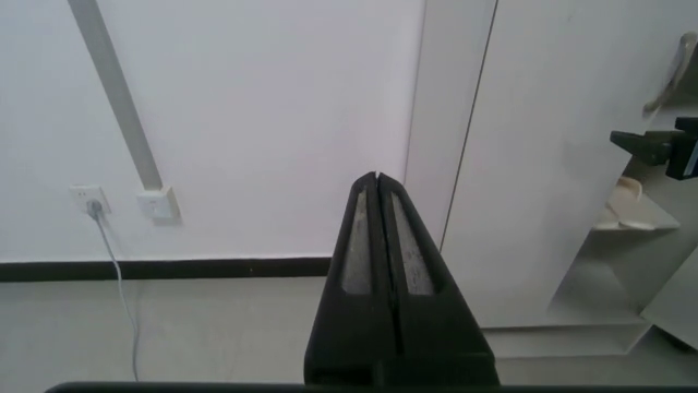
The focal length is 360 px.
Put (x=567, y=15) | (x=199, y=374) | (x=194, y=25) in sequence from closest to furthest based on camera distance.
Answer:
1. (x=567, y=15)
2. (x=194, y=25)
3. (x=199, y=374)

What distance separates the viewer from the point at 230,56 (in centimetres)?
62.8

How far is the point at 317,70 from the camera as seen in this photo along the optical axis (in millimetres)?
650

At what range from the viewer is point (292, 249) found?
2.935ft

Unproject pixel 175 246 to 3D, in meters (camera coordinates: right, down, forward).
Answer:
(-0.425, 0.112, 0.872)

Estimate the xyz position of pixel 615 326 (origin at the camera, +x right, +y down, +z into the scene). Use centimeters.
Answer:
(63.2, 29.6, 81.6)

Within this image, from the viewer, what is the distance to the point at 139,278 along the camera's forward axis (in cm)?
91.3

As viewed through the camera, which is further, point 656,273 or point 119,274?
point 119,274

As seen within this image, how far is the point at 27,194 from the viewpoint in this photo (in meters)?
0.772

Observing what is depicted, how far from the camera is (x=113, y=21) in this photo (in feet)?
1.930

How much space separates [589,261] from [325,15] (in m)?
0.809

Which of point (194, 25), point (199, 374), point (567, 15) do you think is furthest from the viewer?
point (199, 374)

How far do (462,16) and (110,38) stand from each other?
58.2 centimetres

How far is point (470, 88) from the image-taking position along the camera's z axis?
1.300ft

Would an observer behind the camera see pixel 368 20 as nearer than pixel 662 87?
No

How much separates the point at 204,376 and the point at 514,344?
0.692m

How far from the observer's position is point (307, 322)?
2.703 feet

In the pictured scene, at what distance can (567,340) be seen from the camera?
2.725 feet

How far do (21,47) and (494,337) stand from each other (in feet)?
3.596

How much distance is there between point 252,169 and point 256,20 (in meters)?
0.294

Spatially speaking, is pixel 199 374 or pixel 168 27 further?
pixel 199 374

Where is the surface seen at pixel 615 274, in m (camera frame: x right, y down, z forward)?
(0.616, 0.169, 0.797)

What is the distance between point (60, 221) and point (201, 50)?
551mm
